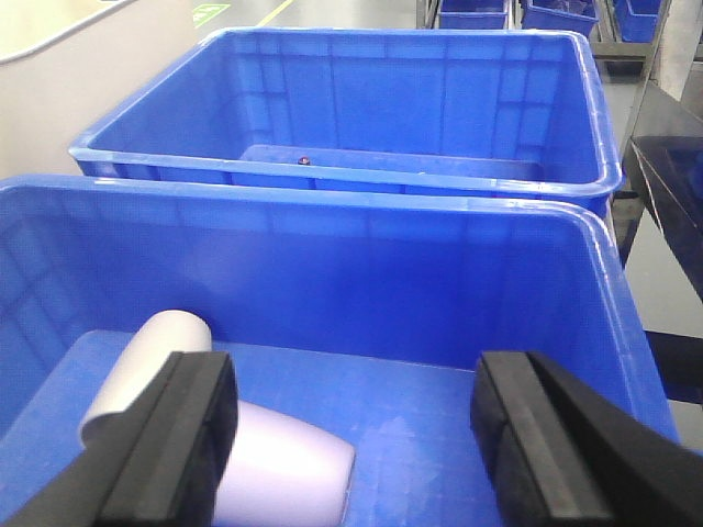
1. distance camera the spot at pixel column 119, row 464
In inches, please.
About 3.2 inches from the camera.
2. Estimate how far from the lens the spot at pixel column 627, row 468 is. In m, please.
0.073 metres, roughly.
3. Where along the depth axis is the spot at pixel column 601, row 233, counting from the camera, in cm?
32.3 centimetres or so.
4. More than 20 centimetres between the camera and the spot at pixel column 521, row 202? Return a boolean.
true
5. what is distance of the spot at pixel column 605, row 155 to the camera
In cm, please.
About 39.8 centimetres.
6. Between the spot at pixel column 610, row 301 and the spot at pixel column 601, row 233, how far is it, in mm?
Looks like 56 millimetres.
